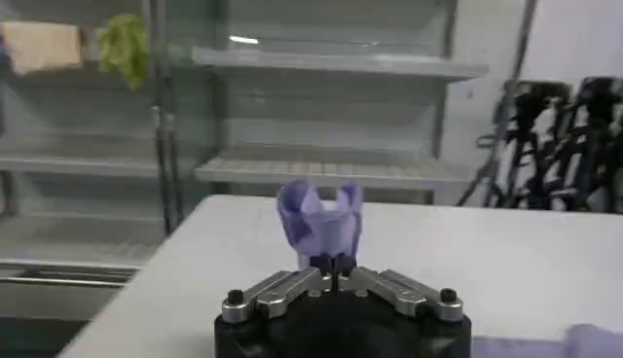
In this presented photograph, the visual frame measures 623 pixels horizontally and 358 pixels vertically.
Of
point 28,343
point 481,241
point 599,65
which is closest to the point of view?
point 481,241

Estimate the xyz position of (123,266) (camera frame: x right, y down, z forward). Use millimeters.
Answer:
(-650, 285, 1096)

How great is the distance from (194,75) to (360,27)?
669 mm

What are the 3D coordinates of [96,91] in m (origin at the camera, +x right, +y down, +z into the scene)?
(-0.900, -0.381, 1.331)

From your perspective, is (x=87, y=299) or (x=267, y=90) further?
(x=267, y=90)

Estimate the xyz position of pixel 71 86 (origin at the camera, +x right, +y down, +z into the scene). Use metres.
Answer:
(-0.999, -0.403, 1.322)

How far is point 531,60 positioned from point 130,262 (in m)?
1.918

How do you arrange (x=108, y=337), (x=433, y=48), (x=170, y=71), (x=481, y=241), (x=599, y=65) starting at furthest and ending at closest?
(x=599, y=65), (x=433, y=48), (x=170, y=71), (x=481, y=241), (x=108, y=337)

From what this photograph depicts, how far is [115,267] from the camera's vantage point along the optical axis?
109.4cm

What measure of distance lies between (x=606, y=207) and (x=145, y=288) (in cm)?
166.8

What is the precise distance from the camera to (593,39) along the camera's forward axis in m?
1.488

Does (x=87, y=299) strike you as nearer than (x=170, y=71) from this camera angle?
No

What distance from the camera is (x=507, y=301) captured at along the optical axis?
0.387 metres

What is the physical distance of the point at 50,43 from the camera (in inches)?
36.78

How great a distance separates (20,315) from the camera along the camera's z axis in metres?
1.055

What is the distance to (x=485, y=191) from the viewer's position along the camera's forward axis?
0.968 m

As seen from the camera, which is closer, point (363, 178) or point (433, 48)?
point (363, 178)

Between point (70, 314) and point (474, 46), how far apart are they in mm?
1621

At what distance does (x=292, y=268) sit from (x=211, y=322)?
131mm

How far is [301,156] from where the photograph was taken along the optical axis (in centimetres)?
127.3

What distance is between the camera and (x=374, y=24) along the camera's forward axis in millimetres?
1261

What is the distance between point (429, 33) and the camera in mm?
1272

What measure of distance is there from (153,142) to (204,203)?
2.854ft
